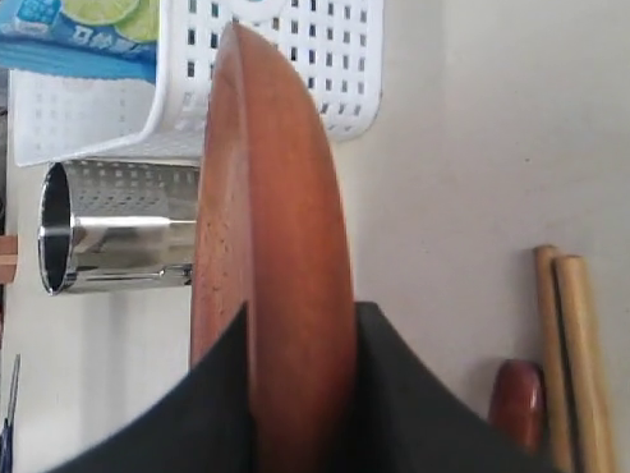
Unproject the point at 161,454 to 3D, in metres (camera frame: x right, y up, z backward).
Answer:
(-0.016, -0.023, -0.068)

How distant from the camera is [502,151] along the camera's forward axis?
19.0cm

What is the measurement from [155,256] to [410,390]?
24.2 centimetres

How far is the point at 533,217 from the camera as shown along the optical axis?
182mm

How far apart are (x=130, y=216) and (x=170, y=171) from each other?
36mm

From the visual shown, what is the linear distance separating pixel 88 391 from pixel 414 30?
43.4 cm

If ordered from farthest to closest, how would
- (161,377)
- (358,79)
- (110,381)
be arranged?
(110,381) > (161,377) > (358,79)

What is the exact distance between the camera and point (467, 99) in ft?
0.66

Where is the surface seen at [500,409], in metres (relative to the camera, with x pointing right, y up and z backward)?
(0.052, -0.048, -0.185)

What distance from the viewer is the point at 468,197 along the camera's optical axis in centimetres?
20.1

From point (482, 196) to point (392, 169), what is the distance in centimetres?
4.1

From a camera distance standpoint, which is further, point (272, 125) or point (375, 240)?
point (375, 240)

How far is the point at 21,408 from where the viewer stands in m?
0.76

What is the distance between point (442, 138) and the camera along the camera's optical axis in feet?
0.69

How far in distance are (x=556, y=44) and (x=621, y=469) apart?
11.2 cm

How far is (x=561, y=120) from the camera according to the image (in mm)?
175

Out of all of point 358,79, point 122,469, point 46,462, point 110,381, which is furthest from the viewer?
point 46,462

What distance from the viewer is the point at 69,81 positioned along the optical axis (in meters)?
0.36

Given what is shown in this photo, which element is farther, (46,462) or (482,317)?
(46,462)

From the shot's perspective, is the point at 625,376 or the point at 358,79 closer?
the point at 625,376

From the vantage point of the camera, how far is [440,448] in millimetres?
72

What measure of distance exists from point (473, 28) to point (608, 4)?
0.144 ft

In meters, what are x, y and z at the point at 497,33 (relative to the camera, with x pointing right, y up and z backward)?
(0.056, 0.062, -0.191)
